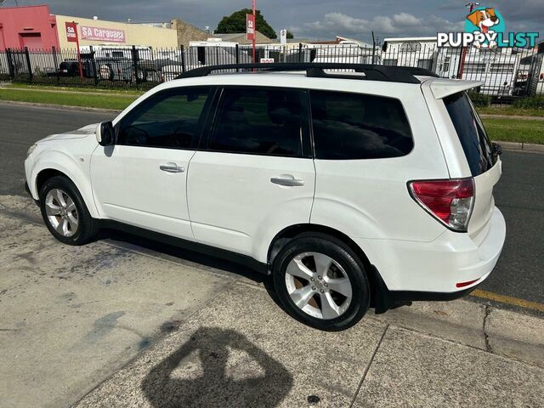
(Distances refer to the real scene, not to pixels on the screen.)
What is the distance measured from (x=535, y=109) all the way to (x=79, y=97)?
18.3 meters

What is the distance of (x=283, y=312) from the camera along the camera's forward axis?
3.38 m

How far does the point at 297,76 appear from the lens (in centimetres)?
313

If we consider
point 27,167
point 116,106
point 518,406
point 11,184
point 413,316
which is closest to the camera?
point 518,406

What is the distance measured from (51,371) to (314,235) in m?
1.87

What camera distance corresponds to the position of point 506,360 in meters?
2.85

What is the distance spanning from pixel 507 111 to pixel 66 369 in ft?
52.6

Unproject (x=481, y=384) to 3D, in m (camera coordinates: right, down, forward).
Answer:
(1.25, 1.08, 2.61)

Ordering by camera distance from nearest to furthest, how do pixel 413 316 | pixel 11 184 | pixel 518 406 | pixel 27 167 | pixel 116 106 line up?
pixel 518 406, pixel 413 316, pixel 27 167, pixel 11 184, pixel 116 106

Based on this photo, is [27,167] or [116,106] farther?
[116,106]

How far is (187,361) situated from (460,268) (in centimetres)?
180

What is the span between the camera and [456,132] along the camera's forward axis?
2711 millimetres

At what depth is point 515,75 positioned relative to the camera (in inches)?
709

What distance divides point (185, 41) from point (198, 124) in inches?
2454

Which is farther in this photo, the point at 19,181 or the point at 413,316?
the point at 19,181

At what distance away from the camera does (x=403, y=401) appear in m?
2.48

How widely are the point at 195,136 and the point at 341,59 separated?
20.8 m

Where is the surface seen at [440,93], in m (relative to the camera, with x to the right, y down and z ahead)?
(1.05, -0.69, 2.72)

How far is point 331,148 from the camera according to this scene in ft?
9.53

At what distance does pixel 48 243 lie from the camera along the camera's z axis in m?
4.59

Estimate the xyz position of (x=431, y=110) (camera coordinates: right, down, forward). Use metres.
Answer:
(0.97, -0.57, 2.65)

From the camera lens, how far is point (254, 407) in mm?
2422

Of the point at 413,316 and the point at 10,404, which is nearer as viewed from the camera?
the point at 10,404
